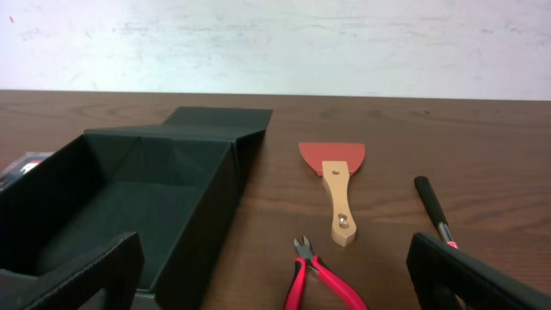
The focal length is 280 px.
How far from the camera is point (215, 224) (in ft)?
0.912

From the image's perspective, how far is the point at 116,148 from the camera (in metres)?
0.355

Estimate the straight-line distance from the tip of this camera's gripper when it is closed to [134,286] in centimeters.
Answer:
4.7

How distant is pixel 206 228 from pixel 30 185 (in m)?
0.193

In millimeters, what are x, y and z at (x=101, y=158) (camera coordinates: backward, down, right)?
(-367, 7, -227)

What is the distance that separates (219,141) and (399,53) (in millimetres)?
402

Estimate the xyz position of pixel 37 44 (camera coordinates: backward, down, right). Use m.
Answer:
(-0.629, -0.249, -0.535)

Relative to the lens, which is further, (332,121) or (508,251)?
(332,121)

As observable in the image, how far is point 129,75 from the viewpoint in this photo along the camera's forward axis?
63.9cm

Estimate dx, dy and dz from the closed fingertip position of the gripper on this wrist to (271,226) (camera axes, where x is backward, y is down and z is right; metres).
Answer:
(-0.223, 0.047, -0.001)

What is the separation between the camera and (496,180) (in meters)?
0.365

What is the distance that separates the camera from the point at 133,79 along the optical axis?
643mm

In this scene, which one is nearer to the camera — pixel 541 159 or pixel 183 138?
pixel 183 138

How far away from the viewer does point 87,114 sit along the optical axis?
0.579 meters

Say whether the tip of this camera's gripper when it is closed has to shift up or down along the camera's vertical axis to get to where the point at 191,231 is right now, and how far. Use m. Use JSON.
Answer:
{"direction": "down", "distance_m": 0.028}

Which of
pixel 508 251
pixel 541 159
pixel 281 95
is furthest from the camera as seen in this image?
pixel 281 95

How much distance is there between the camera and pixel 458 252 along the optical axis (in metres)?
0.079

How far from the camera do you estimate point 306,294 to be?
0.825 ft

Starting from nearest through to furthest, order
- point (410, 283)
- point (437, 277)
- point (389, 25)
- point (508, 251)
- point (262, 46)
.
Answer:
1. point (437, 277)
2. point (410, 283)
3. point (508, 251)
4. point (389, 25)
5. point (262, 46)

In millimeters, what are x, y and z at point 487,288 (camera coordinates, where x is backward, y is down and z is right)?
(-62, 30, 48)

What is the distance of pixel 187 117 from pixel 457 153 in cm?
46.7

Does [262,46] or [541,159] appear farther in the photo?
[262,46]

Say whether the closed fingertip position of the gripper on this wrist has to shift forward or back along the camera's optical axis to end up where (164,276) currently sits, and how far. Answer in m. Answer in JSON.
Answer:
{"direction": "forward", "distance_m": 0.093}

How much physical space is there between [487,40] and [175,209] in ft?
1.937

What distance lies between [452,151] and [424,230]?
0.178 meters

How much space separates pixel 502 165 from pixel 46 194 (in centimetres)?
57.5

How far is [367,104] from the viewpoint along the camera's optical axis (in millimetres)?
561
